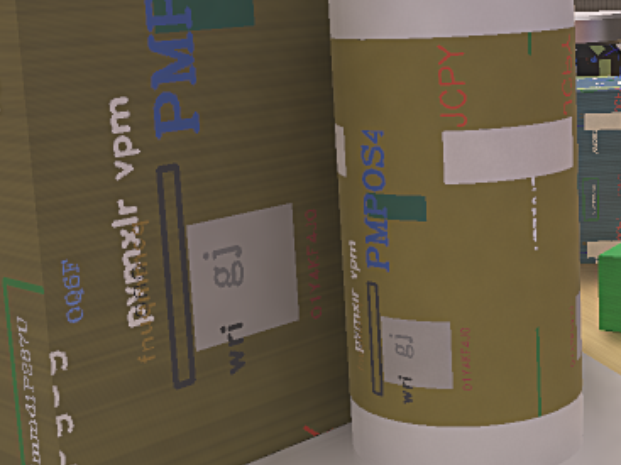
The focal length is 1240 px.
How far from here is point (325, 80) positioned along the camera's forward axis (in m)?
0.35

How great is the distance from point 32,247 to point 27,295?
1.3 centimetres

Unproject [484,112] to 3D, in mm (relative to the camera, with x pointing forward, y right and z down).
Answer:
(303, 43, -29)

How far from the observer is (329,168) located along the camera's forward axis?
1.156ft

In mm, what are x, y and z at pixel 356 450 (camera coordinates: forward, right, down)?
(347, 13, 61)

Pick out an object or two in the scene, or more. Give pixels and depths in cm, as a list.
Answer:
- bottle [457, 147]: 30.4 cm

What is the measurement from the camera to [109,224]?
30.4 cm

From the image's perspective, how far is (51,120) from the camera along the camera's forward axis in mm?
290

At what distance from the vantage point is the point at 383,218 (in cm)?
31.6

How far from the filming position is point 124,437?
12.35 inches

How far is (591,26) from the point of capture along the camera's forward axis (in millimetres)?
601

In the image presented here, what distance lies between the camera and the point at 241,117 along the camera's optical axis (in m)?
0.33
